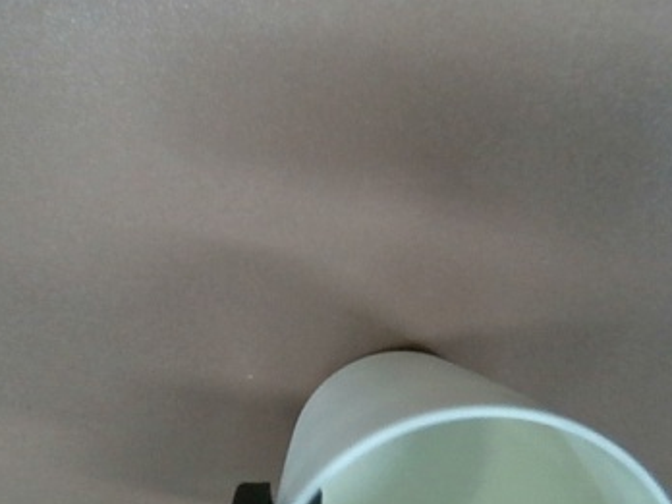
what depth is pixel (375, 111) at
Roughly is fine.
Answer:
7 inches
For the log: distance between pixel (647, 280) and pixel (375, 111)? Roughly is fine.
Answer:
3 inches
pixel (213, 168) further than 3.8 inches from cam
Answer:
yes
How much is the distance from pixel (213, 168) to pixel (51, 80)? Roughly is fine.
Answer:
2 inches
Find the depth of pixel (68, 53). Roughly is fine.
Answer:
7 inches
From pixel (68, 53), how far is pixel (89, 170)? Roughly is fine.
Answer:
1 inch
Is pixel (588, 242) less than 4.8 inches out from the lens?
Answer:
no
